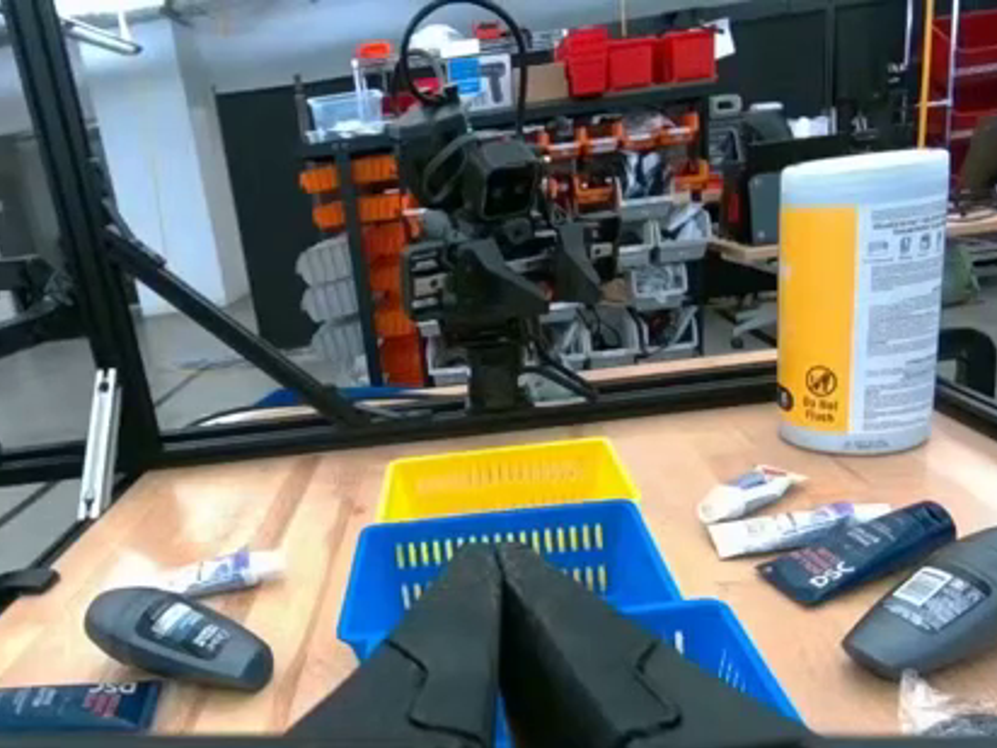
Quick one, camera's view: which side of the white toothpaste tube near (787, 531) is farther from the gripper, left or right? right
If someone accidentally deleted half the image and the white toothpaste tube vanished, which half went, right or left? right
